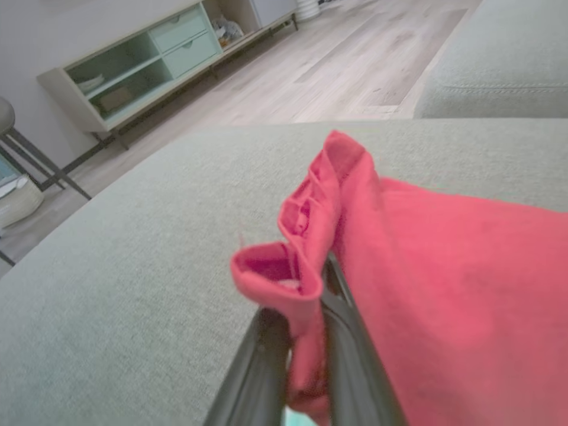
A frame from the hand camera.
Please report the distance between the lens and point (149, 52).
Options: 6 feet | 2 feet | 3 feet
6 feet
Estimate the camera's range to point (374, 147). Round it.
1 foot
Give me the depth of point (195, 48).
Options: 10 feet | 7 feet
7 feet
